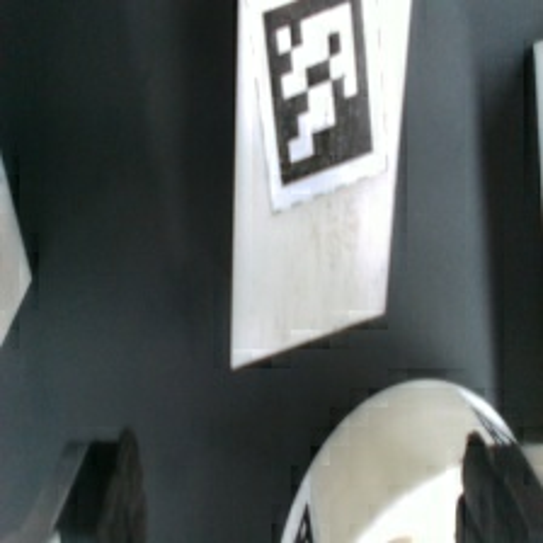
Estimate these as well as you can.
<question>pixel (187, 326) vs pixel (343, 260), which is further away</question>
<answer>pixel (187, 326)</answer>
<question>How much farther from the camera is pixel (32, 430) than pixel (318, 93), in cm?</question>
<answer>4.4</answer>
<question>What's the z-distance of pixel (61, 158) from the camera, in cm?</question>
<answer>11.0</answer>
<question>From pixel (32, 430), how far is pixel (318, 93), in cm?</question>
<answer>10.9</answer>
